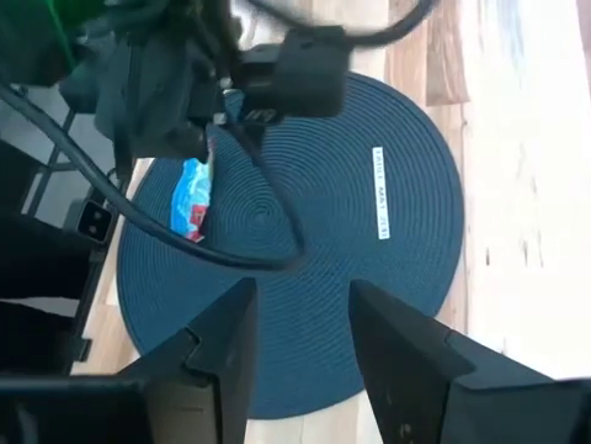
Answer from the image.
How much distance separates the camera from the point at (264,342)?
I'd estimate 363 mm.
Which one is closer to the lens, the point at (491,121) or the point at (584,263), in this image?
The point at (584,263) is nearer the lens.
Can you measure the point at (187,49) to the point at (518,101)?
Somewhere around 317 mm.
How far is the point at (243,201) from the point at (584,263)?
roughly 303 mm
